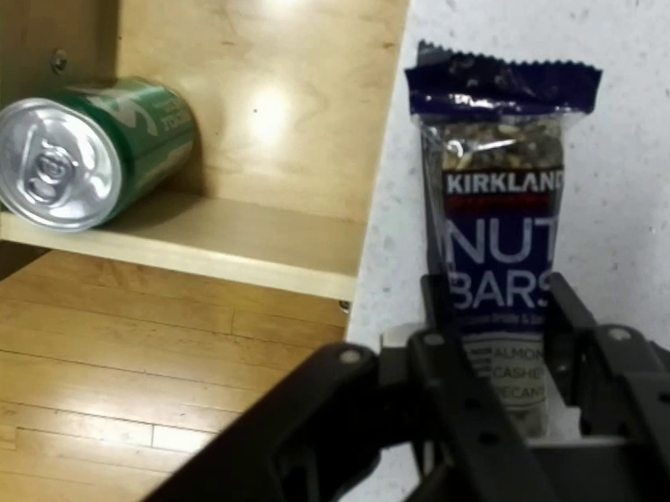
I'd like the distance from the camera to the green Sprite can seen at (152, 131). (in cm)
27.6
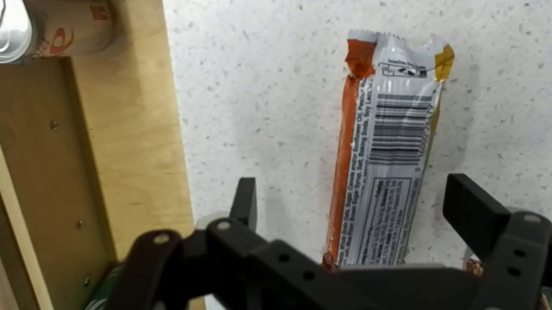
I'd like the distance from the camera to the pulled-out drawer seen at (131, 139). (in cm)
35.1
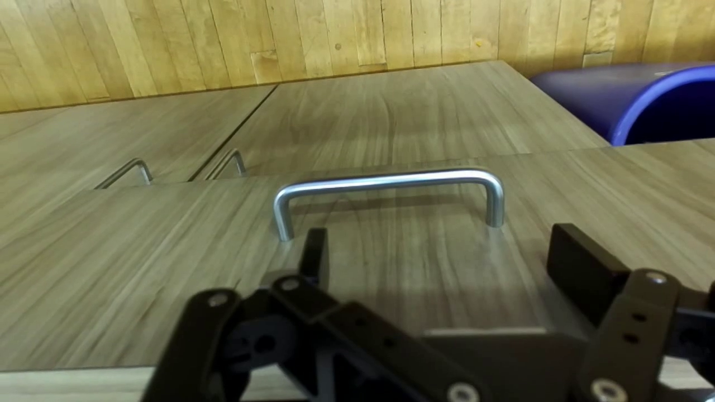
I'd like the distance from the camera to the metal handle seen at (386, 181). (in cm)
18.7
